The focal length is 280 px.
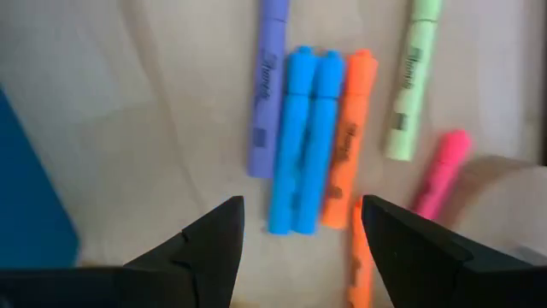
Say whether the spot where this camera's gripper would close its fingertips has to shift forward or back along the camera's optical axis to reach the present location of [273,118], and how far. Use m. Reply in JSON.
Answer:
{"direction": "forward", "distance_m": 0.064}

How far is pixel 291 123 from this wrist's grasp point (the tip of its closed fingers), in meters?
0.075

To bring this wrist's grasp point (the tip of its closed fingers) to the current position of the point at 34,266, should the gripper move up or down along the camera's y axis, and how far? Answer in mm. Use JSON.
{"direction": "down", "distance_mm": 31}

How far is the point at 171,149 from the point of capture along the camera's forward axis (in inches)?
6.88

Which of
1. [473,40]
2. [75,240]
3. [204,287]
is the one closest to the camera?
[204,287]

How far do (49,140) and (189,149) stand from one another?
0.077 meters

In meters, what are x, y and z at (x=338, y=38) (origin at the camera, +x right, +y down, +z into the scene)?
(0.042, -0.078, 0.183)

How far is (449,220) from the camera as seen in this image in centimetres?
21.6

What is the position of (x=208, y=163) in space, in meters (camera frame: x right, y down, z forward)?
(-0.044, 0.005, 0.183)

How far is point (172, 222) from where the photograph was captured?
187 mm

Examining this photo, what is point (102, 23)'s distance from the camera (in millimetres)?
149

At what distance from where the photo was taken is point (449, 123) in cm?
22.4

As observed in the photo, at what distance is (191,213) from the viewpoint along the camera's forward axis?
0.189m

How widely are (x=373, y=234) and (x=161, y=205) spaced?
14.0cm

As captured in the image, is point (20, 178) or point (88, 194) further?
point (88, 194)

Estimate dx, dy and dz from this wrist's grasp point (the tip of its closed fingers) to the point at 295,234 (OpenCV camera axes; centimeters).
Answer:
(0.5, 4.1, 10.5)

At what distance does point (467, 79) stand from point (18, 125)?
0.303 m

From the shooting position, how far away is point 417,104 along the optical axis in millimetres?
202

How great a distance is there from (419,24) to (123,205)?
234 millimetres

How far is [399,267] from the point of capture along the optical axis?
8.0 centimetres

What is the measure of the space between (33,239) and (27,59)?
0.305 ft

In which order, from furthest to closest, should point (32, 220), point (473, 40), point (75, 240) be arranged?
point (473, 40) > point (75, 240) > point (32, 220)

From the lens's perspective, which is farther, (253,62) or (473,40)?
(473,40)

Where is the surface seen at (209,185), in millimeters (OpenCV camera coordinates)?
(-45, 19, 187)

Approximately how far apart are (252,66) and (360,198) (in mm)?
130

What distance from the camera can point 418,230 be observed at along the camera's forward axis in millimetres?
74

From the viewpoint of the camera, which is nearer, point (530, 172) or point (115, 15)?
point (115, 15)
